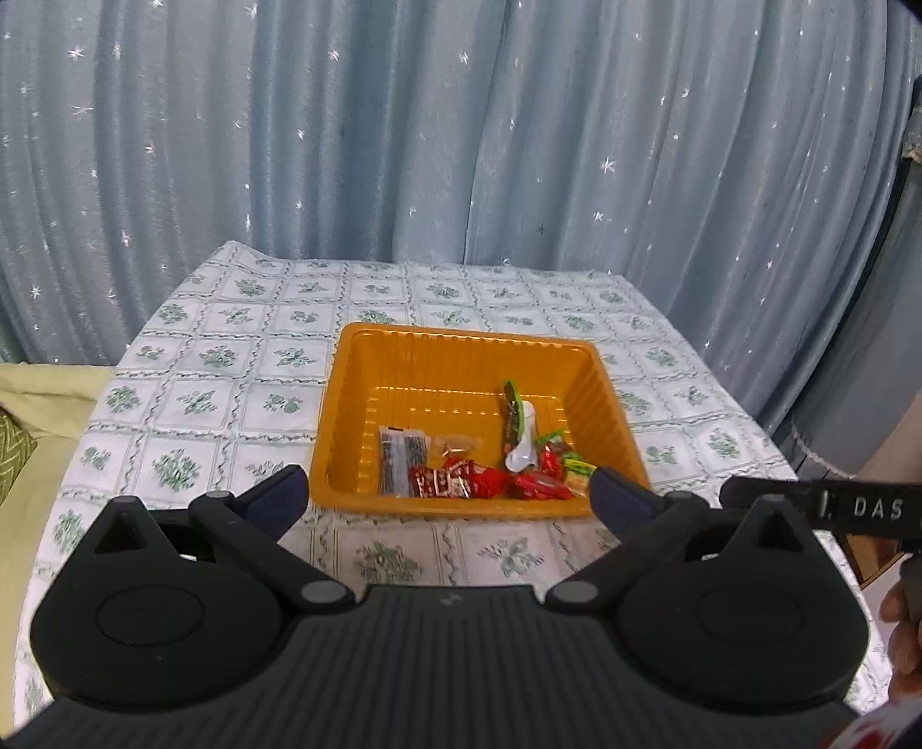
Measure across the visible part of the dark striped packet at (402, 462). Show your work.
Physical span ≈ 3.9 cm
Opposite edges: (382, 461), (426, 465)
Apparent span = √((426 - 382)² + (465 - 461)²) = 44 px
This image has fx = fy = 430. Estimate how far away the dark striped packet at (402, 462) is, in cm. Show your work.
Distance = focal length · physical span / apparent span = 430 · 3.9 / 44 = 38.1 cm
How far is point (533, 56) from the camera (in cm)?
56.6
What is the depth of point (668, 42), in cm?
52.9
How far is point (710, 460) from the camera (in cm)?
43.0
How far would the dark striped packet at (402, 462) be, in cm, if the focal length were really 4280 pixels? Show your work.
Distance = focal length · physical span / apparent span = 4280 · 3.9 / 44 = 379.4 cm
